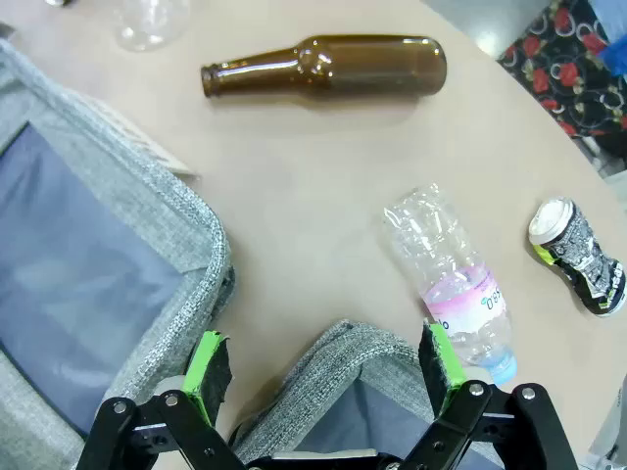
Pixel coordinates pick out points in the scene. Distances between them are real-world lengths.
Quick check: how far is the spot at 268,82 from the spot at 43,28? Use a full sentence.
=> The distance separating the spot at 268,82 and the spot at 43,28 is roughly 28 centimetres.
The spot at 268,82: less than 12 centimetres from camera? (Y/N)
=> N
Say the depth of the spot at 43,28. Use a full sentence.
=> The spot at 43,28 has a depth from the camera of 25 centimetres.
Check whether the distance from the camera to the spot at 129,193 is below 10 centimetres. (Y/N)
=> N
